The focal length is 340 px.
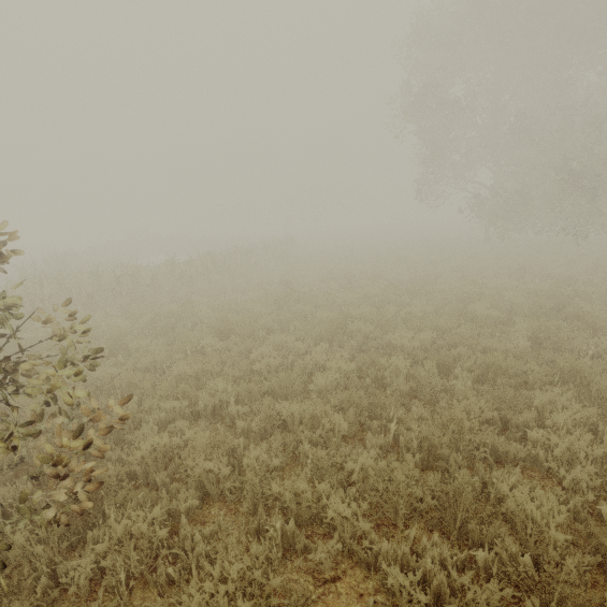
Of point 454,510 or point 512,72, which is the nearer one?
point 454,510

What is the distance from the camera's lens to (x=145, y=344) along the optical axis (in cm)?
904

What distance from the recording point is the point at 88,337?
33.2ft

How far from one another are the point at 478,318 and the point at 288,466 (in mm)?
6698

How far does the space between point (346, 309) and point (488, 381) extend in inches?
196

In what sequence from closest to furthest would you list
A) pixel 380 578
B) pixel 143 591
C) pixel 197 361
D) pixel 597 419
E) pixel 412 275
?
1. pixel 380 578
2. pixel 143 591
3. pixel 597 419
4. pixel 197 361
5. pixel 412 275

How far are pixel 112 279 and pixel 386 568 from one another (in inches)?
642

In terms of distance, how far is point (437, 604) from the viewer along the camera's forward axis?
296 centimetres

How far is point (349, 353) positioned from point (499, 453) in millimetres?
3875

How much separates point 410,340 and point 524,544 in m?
5.14

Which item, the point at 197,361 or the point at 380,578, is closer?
the point at 380,578

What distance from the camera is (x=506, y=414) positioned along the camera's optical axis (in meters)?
5.23

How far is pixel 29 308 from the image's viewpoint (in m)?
13.7

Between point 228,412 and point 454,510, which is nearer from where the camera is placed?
point 454,510

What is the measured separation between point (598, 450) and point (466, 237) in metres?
31.0

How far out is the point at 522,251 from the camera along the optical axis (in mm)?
21870

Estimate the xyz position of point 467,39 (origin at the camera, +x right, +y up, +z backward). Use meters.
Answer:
(10.87, 17.45, -23.56)

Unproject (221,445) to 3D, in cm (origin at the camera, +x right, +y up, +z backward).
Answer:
(-110, -192, -455)

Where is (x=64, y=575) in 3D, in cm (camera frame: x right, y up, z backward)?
(-235, -268, -327)

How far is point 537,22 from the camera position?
64.4ft

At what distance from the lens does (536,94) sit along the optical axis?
2409cm

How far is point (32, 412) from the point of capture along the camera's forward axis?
12.0 ft

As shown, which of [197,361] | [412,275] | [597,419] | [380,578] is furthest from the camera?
[412,275]
